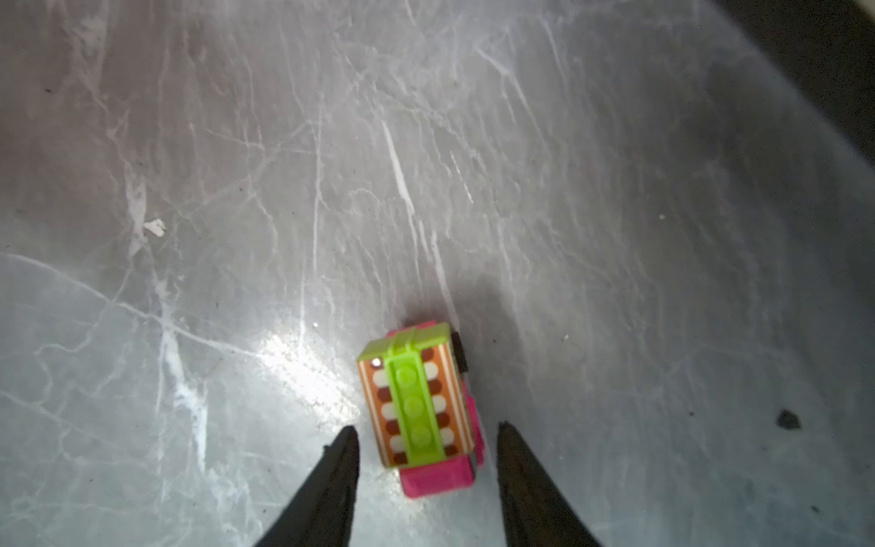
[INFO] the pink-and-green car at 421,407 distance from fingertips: 1.6 cm
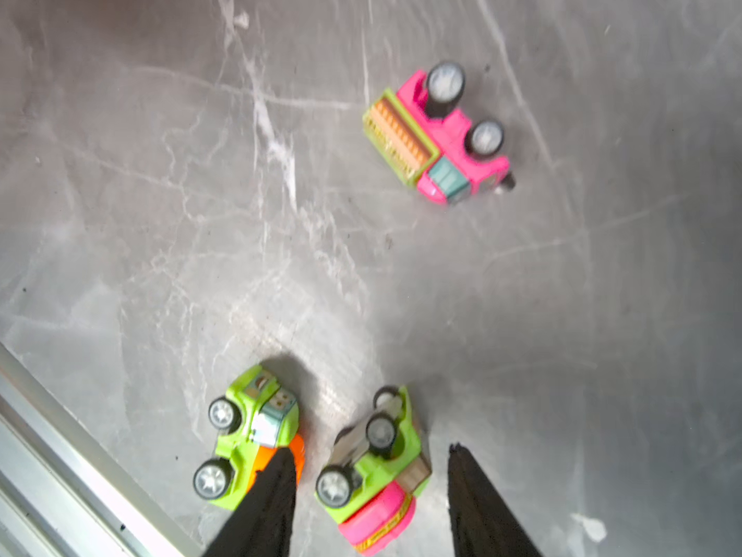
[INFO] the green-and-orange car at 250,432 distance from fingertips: 5.9 cm
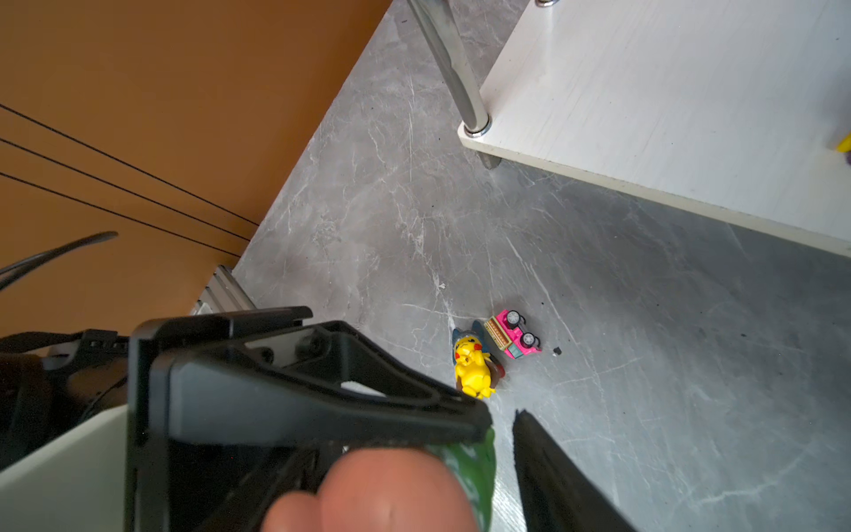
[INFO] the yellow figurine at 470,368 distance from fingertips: 19.3 cm
